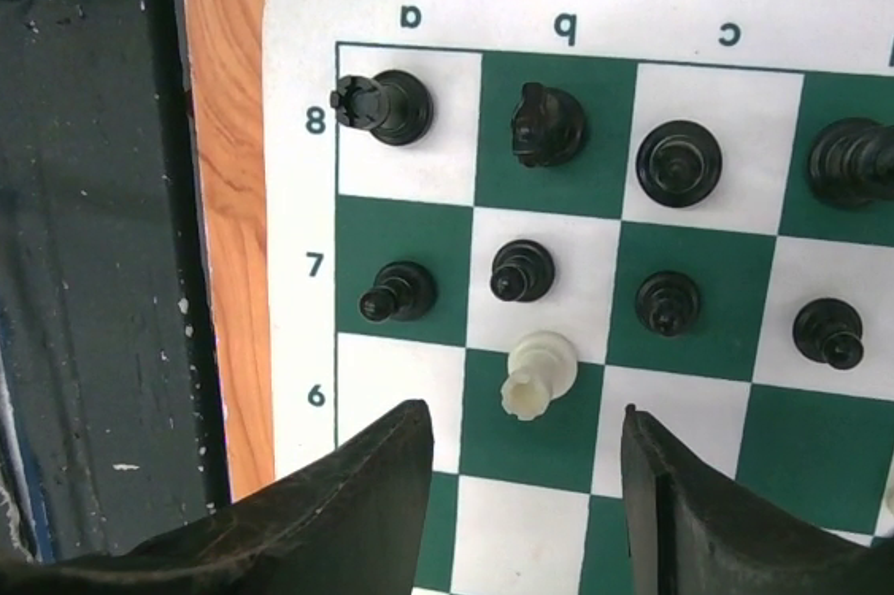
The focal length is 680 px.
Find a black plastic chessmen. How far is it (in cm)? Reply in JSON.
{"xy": [682, 151], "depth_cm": 15.1}
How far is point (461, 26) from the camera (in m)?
0.161
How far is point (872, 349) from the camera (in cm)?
16.4
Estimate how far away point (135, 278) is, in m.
0.194
